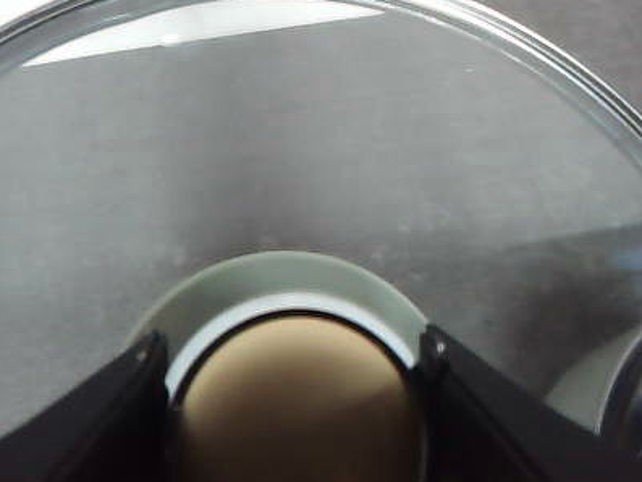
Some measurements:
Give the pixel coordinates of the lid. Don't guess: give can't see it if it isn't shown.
251,188
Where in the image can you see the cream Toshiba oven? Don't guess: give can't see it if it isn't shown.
can't see it
